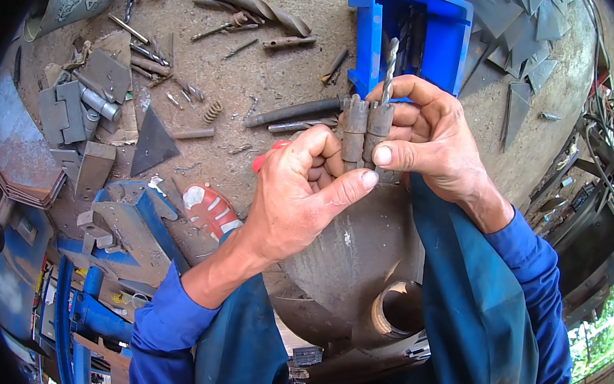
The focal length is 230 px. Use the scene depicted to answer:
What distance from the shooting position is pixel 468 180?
0.149m

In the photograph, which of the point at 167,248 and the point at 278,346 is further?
the point at 167,248

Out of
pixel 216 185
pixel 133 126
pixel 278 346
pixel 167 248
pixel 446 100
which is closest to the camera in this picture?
pixel 446 100

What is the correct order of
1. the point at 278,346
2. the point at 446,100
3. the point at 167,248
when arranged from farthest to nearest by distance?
1. the point at 167,248
2. the point at 278,346
3. the point at 446,100

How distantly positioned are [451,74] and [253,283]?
45.1 centimetres

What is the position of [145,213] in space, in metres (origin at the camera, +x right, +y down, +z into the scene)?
(-0.344, 0.041, 0.385)

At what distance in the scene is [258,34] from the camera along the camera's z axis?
0.808 ft

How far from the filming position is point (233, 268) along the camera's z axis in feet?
0.621

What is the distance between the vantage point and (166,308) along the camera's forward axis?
0.192 metres

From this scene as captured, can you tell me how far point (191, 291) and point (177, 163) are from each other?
0.272 m

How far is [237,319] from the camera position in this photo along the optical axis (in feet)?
0.898

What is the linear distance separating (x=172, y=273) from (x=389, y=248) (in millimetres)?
348

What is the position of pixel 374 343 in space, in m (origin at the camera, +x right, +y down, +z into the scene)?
(0.112, 0.259, 0.308)

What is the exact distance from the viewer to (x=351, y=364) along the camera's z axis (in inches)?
14.70

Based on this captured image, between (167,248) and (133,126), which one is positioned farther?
(167,248)

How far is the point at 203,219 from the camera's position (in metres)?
0.423

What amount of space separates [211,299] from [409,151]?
229 millimetres

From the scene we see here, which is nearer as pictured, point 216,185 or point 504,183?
point 216,185

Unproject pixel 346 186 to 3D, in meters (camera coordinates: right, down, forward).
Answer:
(0.030, -0.004, 0.169)

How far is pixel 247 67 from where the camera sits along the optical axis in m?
0.280

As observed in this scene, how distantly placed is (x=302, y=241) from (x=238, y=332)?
0.642ft

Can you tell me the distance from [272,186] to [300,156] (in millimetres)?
30

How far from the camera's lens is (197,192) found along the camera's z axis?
0.400 metres
